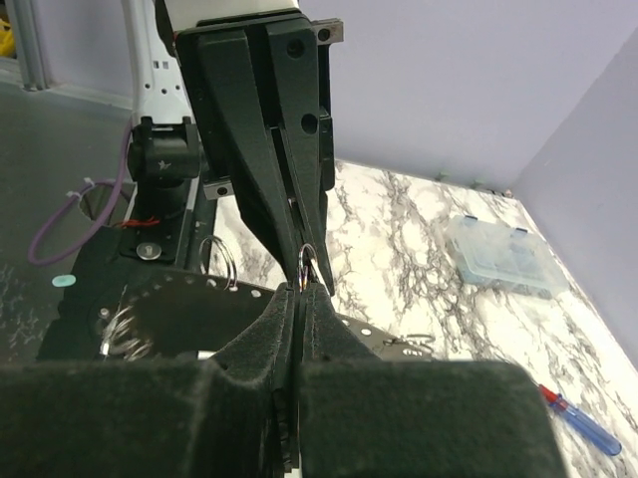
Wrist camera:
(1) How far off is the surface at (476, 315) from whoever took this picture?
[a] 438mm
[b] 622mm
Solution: b
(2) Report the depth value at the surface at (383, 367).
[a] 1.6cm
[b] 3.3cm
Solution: b
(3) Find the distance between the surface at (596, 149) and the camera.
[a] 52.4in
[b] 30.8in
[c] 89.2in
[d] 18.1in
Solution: b
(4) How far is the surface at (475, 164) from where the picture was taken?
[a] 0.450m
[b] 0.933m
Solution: b
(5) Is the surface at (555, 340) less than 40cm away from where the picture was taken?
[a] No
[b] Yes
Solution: a
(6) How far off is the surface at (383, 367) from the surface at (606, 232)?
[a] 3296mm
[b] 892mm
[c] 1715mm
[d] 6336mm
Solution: b
